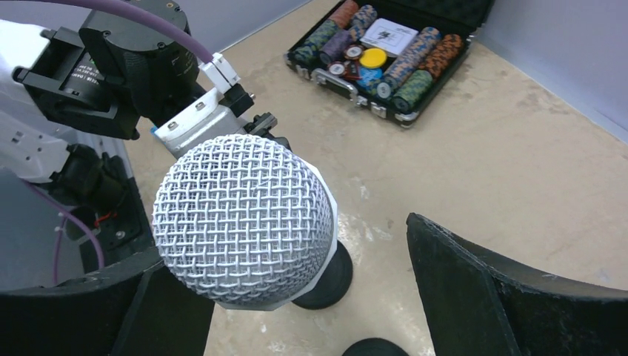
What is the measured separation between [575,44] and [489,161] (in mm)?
219

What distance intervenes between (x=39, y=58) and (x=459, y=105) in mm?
561

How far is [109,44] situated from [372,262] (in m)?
0.397

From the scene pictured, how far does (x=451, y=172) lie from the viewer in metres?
0.508

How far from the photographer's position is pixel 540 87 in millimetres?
546

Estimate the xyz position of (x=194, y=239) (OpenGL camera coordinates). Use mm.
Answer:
(-31, -14, -79)

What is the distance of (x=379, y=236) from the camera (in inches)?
19.07

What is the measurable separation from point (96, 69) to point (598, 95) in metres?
0.668

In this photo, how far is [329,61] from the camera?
24.71 inches

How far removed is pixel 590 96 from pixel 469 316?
59.9 cm

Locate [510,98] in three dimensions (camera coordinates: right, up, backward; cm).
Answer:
(32.7, 14.4, -54.7)

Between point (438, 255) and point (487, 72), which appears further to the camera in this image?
point (487, 72)

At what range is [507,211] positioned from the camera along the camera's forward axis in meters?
0.464

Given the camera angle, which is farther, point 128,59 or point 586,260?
point 586,260

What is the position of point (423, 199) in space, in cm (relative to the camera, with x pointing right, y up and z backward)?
(16.0, -2.6, -49.8)

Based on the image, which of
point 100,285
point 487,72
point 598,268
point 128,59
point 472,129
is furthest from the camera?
point 487,72

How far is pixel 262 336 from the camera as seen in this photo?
1.489 ft

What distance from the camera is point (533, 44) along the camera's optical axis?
54.7 cm

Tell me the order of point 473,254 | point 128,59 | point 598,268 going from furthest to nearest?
point 598,268
point 128,59
point 473,254

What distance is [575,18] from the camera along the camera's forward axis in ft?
1.549

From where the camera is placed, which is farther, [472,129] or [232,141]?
[472,129]

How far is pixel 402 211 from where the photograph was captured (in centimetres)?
49.6

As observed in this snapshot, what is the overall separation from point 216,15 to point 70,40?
53.2cm
